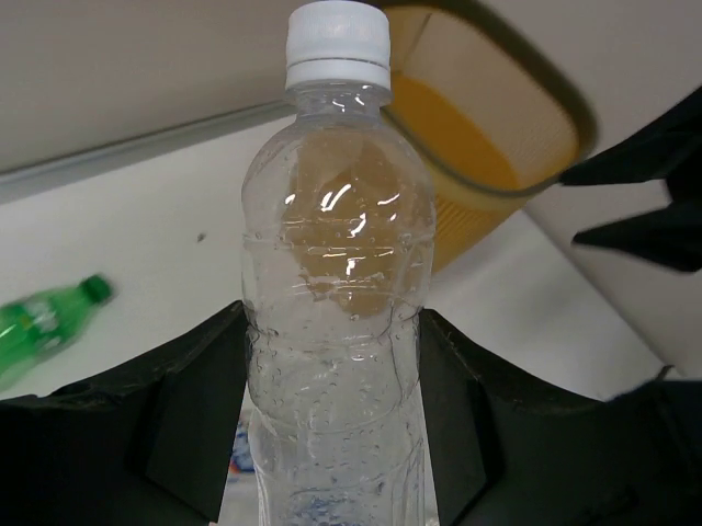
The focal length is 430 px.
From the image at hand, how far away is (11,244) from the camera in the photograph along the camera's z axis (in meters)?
0.487

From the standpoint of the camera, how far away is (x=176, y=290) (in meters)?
0.520

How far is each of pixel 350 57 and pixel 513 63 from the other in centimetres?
42.3

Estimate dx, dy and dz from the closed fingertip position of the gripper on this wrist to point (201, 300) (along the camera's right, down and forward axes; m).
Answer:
(-0.176, 0.024, 0.374)

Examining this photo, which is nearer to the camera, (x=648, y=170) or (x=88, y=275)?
(x=648, y=170)

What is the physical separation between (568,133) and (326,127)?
405 mm

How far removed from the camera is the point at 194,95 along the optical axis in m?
0.626

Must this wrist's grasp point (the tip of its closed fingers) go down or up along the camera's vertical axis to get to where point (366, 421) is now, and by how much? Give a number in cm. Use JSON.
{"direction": "down", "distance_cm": 3.0}

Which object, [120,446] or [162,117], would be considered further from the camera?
[162,117]

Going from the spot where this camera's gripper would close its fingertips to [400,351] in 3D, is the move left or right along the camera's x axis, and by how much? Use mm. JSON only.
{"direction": "right", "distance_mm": 21}

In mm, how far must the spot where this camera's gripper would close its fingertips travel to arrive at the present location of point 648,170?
274

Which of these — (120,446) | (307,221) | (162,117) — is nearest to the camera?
(120,446)

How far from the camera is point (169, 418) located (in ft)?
0.263

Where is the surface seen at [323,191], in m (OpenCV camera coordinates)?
(-0.008, -0.021, 0.117)

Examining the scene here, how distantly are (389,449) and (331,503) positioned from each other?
0.078 feet

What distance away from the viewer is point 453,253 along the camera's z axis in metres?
0.433

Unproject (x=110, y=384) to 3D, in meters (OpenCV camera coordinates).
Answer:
(-0.044, 0.021, 0.077)

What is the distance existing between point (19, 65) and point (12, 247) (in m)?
0.197

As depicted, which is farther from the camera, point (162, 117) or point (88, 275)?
point (162, 117)

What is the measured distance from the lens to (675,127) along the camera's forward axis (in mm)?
265

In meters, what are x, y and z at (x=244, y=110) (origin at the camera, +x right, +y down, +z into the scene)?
(-0.176, -0.259, 0.707)

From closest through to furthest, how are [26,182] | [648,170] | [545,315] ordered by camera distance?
1. [648,170]
2. [26,182]
3. [545,315]

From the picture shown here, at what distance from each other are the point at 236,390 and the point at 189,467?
0.037 m

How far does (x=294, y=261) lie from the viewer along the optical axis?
0.118 meters

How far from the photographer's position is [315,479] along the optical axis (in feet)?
0.424

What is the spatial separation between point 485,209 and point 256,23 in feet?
1.469

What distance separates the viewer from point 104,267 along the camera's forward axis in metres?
0.507
